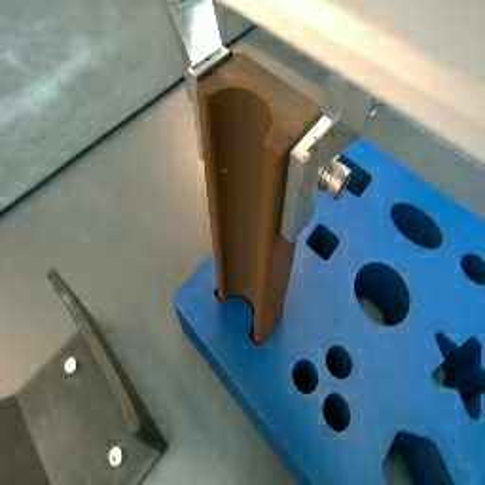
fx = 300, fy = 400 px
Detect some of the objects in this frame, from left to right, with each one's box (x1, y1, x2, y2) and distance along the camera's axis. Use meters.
black metal bracket: [0, 271, 167, 485]; 0.241 m
blue shape sorting board: [174, 140, 485, 485]; 0.208 m

